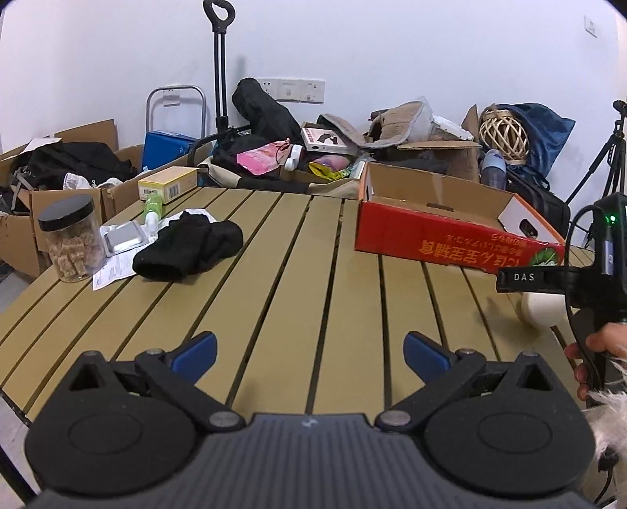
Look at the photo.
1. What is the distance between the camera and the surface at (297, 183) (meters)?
0.616 m
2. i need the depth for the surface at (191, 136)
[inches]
41.3 in
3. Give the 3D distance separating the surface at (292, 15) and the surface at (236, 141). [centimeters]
58.3 cm
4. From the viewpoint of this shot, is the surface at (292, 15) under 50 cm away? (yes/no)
no
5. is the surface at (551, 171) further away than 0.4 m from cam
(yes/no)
yes
